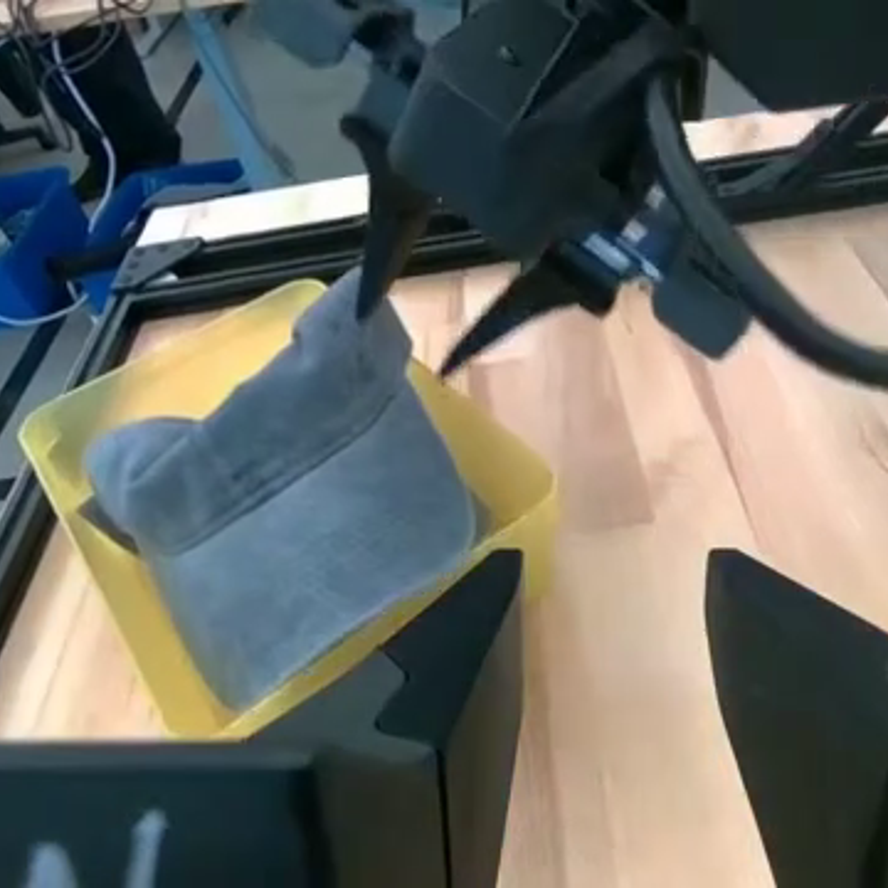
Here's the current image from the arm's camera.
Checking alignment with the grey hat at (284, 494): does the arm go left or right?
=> left
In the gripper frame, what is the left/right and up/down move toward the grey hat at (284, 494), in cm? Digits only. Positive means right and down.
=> -12.2, 7.7
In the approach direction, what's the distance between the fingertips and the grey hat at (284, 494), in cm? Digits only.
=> 21.5
